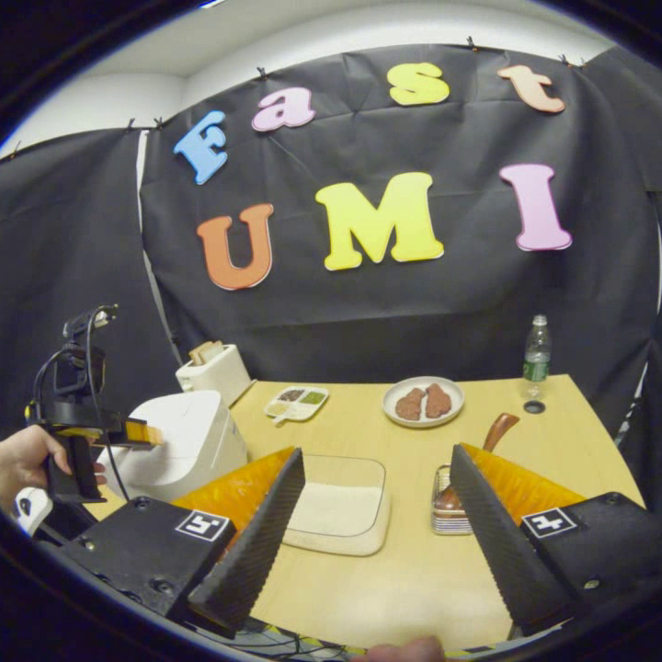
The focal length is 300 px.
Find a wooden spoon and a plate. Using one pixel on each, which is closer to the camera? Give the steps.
Wooden spoon: pixel (446, 502), depth ≈ 34.9 cm
Plate: pixel (417, 382), depth ≈ 77.1 cm
Depths: 34.9 < 77.1
Closer to the camera: wooden spoon
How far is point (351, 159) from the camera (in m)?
0.77
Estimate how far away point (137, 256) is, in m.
0.79
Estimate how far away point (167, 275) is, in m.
0.91
